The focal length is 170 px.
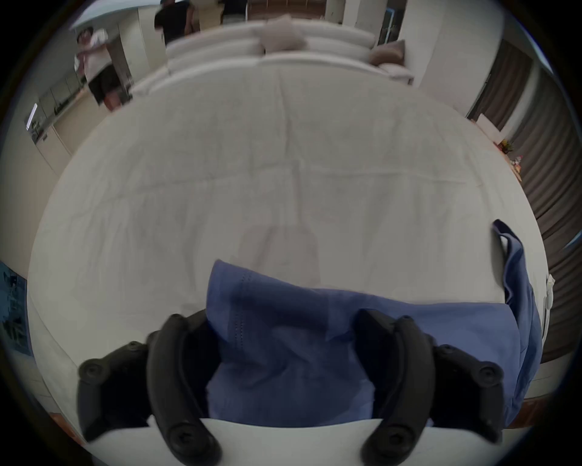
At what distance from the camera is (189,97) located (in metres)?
0.21

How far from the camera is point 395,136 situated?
18.6cm
